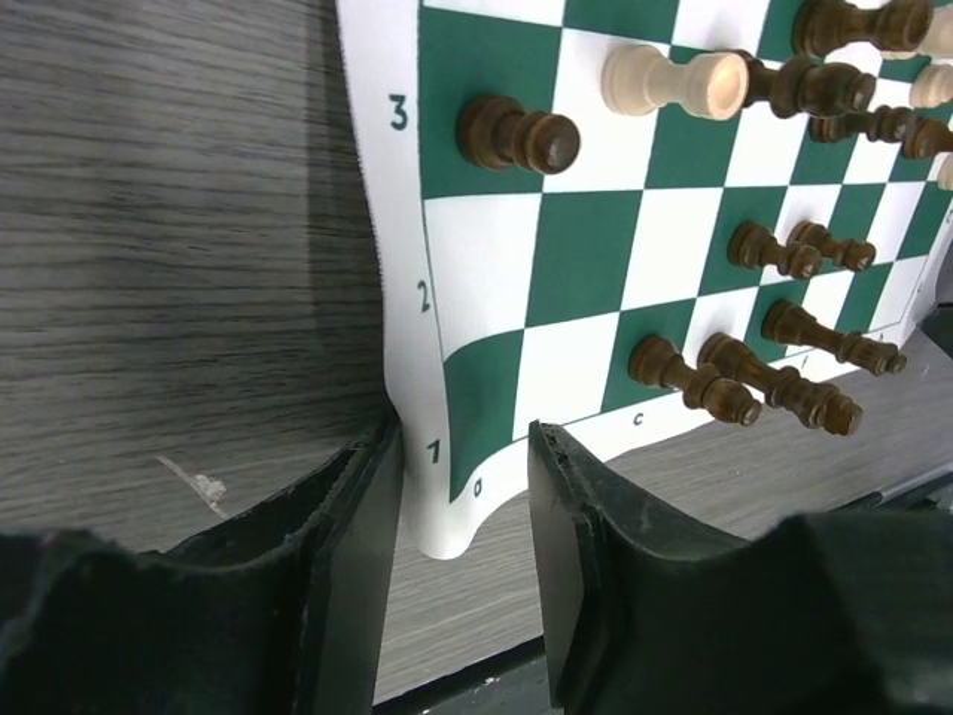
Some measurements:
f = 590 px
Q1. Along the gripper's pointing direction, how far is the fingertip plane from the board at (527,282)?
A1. The board at (527,282) is 3.3 cm ahead.

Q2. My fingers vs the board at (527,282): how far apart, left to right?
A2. Approximately 1.7 cm to the right.

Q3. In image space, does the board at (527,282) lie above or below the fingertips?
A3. The board at (527,282) appears above the fingertips in the photo.

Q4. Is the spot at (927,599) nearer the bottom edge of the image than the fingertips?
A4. Yes.

